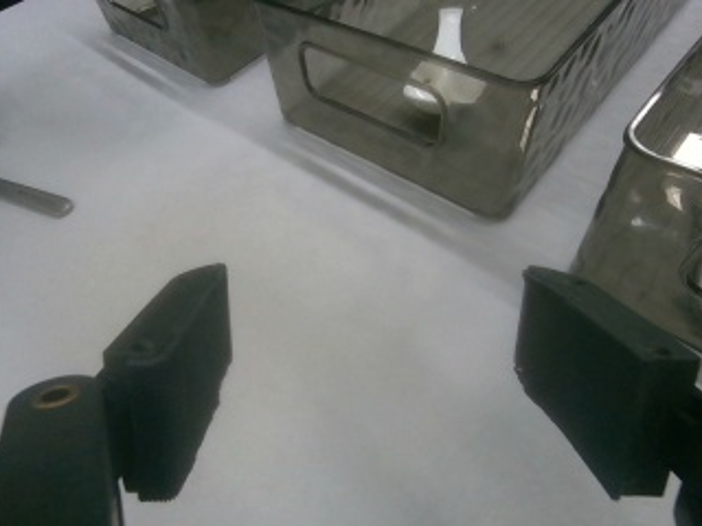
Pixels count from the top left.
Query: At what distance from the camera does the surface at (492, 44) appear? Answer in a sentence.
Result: The camera sees the surface at (492, 44) at a depth of 0.313 m.
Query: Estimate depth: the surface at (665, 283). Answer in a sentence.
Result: Measured from the camera, the surface at (665, 283) is 0.174 m away.
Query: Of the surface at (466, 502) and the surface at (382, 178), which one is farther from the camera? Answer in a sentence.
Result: Of the surface at (382, 178) and the surface at (466, 502), the one farther from the camera is the surface at (382, 178).
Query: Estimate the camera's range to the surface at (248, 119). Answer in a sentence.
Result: In this image, the depth of the surface at (248, 119) is roughly 0.296 m.
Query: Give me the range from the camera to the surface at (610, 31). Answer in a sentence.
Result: Looking through the camera, the surface at (610, 31) is about 0.209 m away.
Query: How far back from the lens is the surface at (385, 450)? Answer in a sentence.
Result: The distance between the lens and the surface at (385, 450) is 0.176 m.
